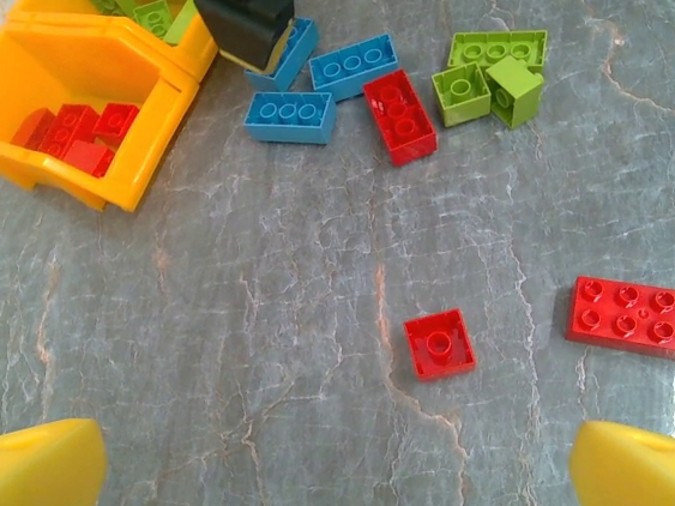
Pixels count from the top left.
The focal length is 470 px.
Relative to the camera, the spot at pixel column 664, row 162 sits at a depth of 0.287 m.
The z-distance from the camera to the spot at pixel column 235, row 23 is 0.286 m.
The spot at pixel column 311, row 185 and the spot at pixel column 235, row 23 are 0.116 m apart.
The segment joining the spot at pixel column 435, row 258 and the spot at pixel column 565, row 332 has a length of 0.085 m.
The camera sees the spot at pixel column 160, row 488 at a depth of 0.283 m.
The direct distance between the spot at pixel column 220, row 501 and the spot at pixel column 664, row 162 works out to 0.334 m.
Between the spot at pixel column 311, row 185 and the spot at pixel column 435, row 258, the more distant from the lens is the spot at pixel column 311, row 185.
